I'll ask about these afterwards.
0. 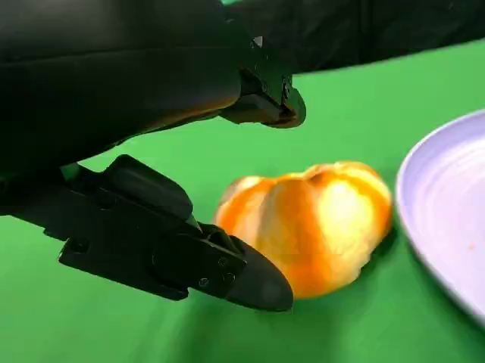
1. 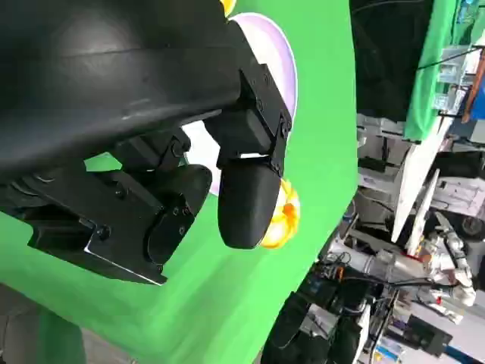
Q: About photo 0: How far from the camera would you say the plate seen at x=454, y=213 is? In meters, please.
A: 0.167 m
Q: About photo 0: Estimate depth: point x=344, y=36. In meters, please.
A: 0.663 m
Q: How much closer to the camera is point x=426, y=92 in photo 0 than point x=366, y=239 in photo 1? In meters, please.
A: 2.657 m
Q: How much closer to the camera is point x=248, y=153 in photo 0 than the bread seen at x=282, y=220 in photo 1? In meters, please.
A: 0.127 m
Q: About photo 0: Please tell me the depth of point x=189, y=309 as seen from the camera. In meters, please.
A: 0.169 m
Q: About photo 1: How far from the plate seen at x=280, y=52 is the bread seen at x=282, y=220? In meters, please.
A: 0.222 m
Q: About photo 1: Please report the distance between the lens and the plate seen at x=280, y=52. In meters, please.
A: 0.353 m
